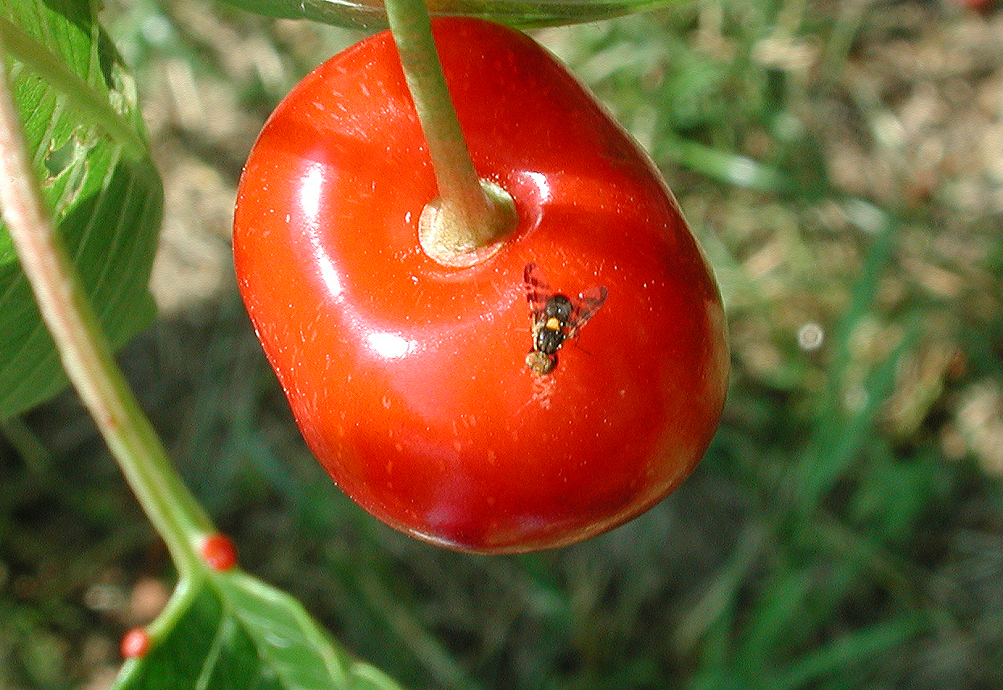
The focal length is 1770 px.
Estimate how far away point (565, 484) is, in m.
0.078
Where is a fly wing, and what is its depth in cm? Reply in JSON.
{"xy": [535, 290], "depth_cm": 7.7}
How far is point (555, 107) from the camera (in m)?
0.082
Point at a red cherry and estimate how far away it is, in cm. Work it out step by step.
Location: (471, 331)
Edges: (310, 74), (639, 512)
Span in the image = √((639 - 310)² + (512 - 74)²) = 548 px
Physical span ≈ 2.5 cm
Distance = focal length · physical span / span in the image = 1770 · 2.5 / 548 = 8.1 cm
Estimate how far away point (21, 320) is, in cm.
9.7
